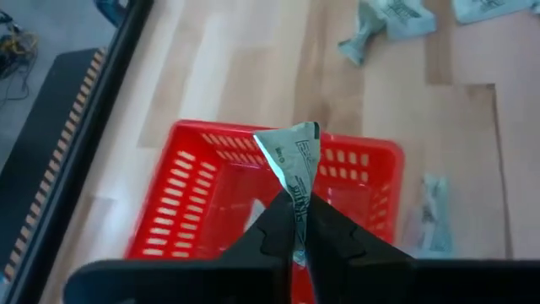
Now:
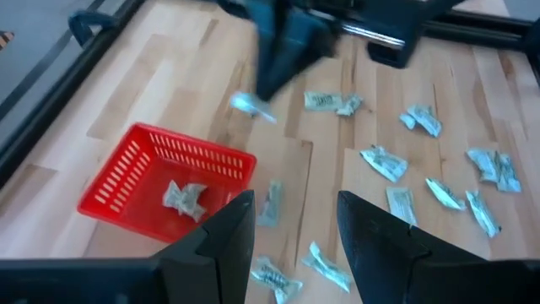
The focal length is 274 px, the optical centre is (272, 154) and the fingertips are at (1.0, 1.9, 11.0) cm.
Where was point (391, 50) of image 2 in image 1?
out of view
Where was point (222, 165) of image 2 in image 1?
[327, 164]
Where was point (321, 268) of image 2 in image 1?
out of view
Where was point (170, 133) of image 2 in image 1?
[230, 128]
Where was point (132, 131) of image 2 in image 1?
[175, 135]
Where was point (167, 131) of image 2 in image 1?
[224, 125]
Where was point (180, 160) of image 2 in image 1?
[258, 164]
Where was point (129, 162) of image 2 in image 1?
[183, 183]
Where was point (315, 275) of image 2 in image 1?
out of view
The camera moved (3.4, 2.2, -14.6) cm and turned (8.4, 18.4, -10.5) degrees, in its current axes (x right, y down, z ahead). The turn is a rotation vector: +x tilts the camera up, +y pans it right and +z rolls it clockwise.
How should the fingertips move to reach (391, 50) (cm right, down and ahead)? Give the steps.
Match in image 1: out of view, so can't triangulate
Depth ≈ 21.2 cm
Right of the camera ≈ 9.3 cm
Down from the camera ≈ -8.2 cm
From the fingertips = (right, down, depth) - fingertips = (9.3, -8.2, 21.2) - (1.0, 1.9, 11.0) = (8.3, -10.1, 10.2) cm
Between the fingers? no
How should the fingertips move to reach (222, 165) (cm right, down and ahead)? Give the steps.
Match in image 1: (327, 164)
Lens distortion: small
With the camera's turn undone = (327, 164) rotated by (-8.4, -18.4, 10.5) degrees = (232, 206)
Disparity in y = 206 - 165 = 41 px
Pixels from centre = 206 - 154 = 52 px
Depth = (focal length × move down - pixels from centre × move ahead) / disparity = (274 × 2.2 - 52 × (-14.6)) / 41 = (602.8 - (-759.2)) / 41 = 1362 / 41 = 33.2 cm
Right of the camera = (x - centre x) × depth / focal length = (222 - 272) × 33.2 / 274 = -6.1 cm
Down from the camera = (y - centre y) × depth / focal length = (165 - 154) × 33.2 / 274 = 1.3 cm
From the fingertips = (right, down, depth) - fingertips = (-6.1, 1.3, 33.2) - (1.0, 1.9, 11.0) = (-7.1, -0.6, 22.2) cm
Between the fingers? no
